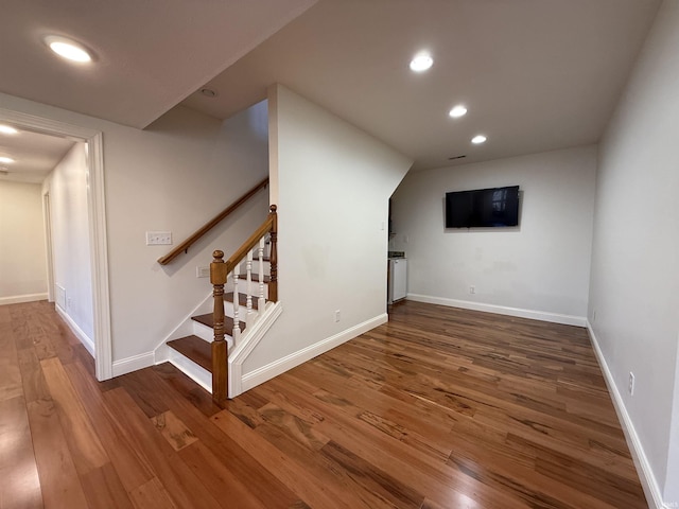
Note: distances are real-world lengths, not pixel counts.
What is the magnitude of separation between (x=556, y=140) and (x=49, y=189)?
288 inches

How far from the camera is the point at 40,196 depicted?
475 cm

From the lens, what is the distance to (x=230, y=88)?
2166 mm

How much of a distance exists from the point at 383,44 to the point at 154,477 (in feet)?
8.84

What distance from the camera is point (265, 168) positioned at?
3244mm

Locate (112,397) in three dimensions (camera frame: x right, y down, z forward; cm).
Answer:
(-165, 104, 192)

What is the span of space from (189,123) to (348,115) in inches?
61.1

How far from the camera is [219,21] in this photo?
116 cm

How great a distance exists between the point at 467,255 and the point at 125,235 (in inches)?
177

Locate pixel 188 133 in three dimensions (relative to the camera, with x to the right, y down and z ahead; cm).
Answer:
(-146, -118, 256)

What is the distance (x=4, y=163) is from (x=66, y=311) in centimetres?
211

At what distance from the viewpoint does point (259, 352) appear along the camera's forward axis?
2.11 m

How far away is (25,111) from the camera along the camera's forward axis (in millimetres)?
1761

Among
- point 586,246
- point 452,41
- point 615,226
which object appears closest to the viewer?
point 452,41

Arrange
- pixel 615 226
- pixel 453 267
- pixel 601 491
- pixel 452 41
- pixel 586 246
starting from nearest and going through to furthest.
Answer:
pixel 601 491 < pixel 452 41 < pixel 615 226 < pixel 586 246 < pixel 453 267

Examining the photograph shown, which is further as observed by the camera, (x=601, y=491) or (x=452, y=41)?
(x=452, y=41)

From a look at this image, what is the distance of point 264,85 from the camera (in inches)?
82.9

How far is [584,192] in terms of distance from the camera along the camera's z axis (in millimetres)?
3514

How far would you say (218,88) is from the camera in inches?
85.0

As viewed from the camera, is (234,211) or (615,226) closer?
(615,226)

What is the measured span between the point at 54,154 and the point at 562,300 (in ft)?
22.3

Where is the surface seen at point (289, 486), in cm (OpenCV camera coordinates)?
(-24, 109, 125)
